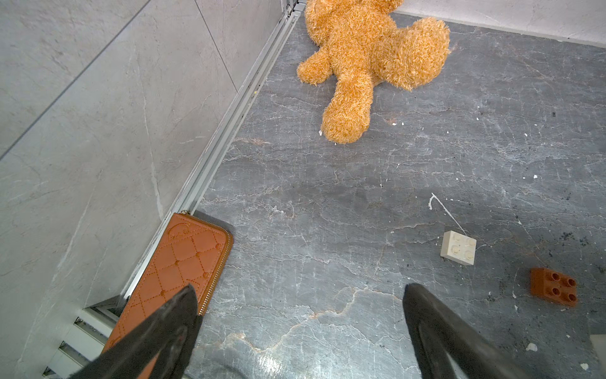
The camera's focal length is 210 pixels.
[request] If a right-to-left scan line sweeps across the photo, does it pass the gripper before or after the white square brick at (457, 243)?
[reply] after
[request] If this photo were rotated a quarter turn counterclockwise, would the white square brick at (457, 243) end up below or above the brown wallet?
[reply] above
[request] Because of the brown wallet, which side of the frame is the safe lane, right or left?
[reply] right
